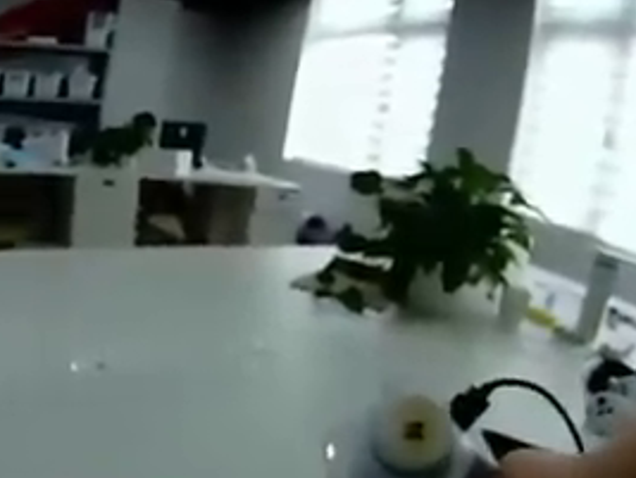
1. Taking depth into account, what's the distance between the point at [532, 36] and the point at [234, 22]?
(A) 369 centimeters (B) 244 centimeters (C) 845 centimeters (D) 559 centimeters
A
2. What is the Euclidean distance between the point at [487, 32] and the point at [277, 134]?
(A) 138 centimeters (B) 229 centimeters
B
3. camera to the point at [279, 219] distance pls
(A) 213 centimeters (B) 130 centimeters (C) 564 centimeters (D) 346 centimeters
D
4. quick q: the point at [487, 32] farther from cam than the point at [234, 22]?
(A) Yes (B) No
B
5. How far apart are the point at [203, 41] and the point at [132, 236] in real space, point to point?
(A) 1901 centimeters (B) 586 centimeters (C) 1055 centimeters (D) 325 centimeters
D
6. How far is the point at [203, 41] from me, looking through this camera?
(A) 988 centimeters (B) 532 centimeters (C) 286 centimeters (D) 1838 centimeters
B
